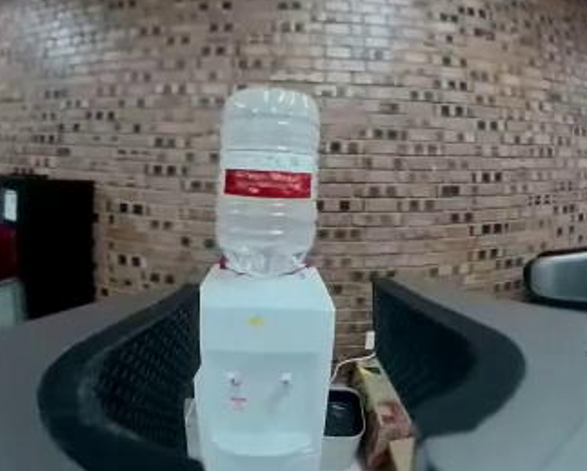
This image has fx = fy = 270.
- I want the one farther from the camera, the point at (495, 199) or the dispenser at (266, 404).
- The point at (495, 199)
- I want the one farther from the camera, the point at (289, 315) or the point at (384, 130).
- The point at (384, 130)
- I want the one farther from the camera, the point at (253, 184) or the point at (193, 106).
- The point at (193, 106)
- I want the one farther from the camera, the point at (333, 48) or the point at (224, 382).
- The point at (333, 48)
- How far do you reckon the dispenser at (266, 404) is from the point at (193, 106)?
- 1.085 m
